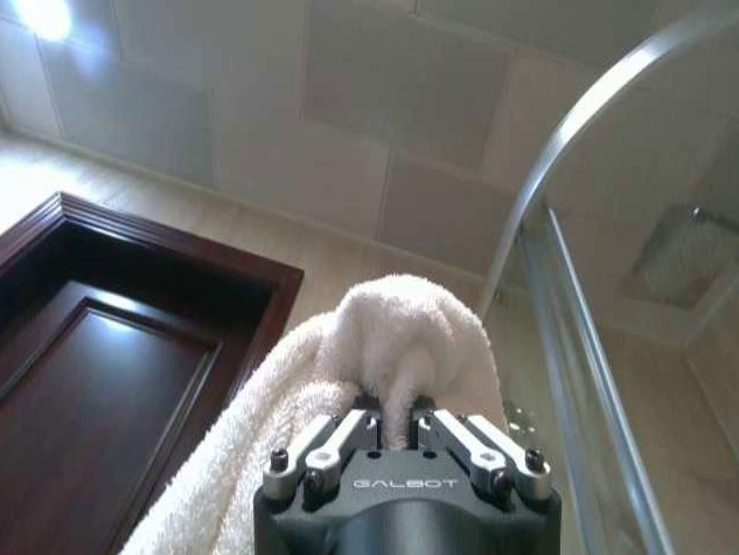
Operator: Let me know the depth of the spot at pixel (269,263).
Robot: The spot at pixel (269,263) sits about 1.22 m away.
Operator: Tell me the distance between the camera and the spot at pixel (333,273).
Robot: 1.27 m.
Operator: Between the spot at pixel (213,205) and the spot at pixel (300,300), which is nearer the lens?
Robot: The closer one is the spot at pixel (300,300).
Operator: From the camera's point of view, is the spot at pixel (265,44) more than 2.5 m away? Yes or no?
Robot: No
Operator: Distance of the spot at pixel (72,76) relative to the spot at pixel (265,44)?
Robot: Approximately 0.70 m.
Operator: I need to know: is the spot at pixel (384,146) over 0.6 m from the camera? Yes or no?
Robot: Yes
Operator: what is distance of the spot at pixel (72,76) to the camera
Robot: The spot at pixel (72,76) sits about 1.29 m away.
